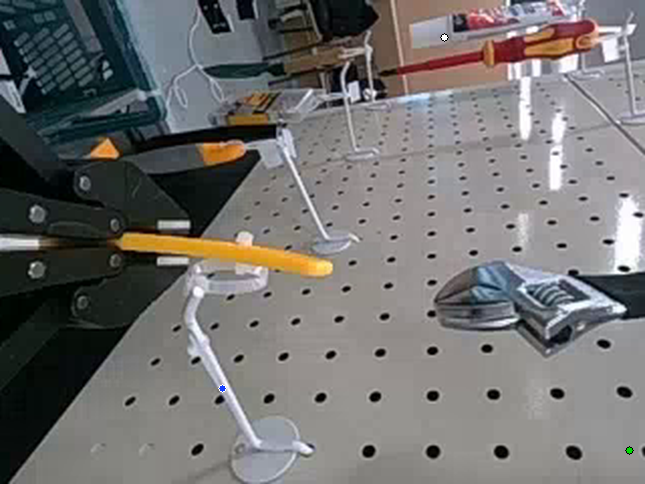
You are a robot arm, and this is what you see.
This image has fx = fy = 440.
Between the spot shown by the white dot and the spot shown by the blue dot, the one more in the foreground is the spot shown by the blue dot.
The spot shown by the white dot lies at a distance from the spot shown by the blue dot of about 52.9 cm.
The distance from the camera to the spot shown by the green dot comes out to 16.8 cm.
